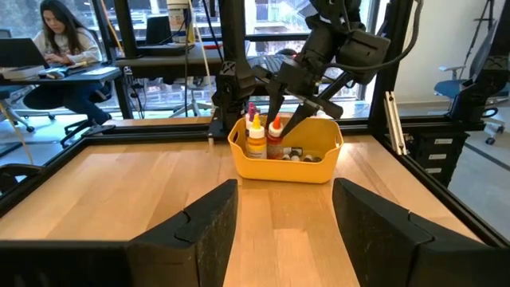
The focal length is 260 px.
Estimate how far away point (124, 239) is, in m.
0.363
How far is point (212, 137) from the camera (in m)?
0.626
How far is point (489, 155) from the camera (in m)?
2.192
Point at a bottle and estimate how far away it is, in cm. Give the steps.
Pixel: (256, 142)
Edges: (256, 114), (256, 158)
Span in the image = 158 - 114 = 44 px
Actual span ≈ 8.0 cm
Distance = focal length × actual span / span in the image = 260 × 8.0 / 44 = 47.3 cm
